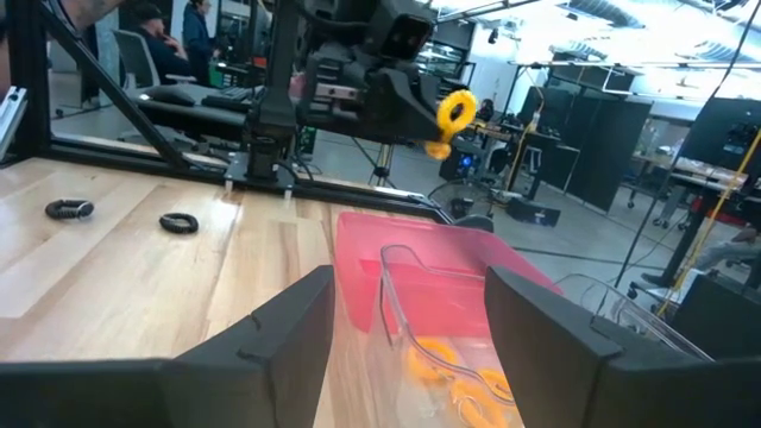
1. how far ahead of the gripper tips is the orange spring keychain at column 460, row 99 along its axis
Use mm. No need to be exact.
215 millimetres
2. Which way should you move, and how far in each direction, so you point directly at the orange spring keychain at column 460, row 99? Use mm. No need to be exact.
54 millimetres to the right / 36 millimetres up
